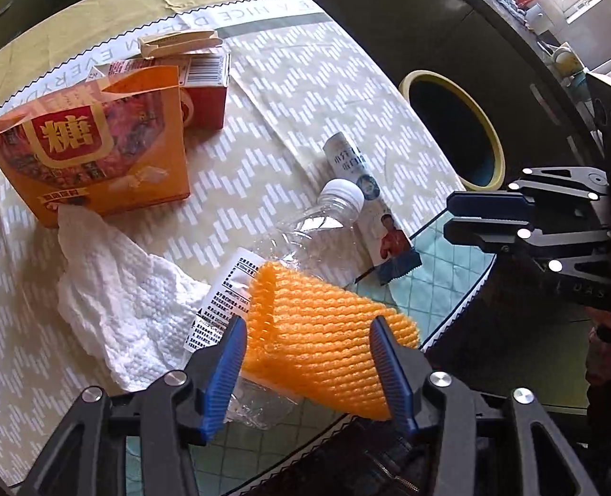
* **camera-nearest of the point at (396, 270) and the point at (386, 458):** the point at (396, 270)
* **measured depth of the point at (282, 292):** 12.9 cm
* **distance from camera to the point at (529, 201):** 14.4 cm
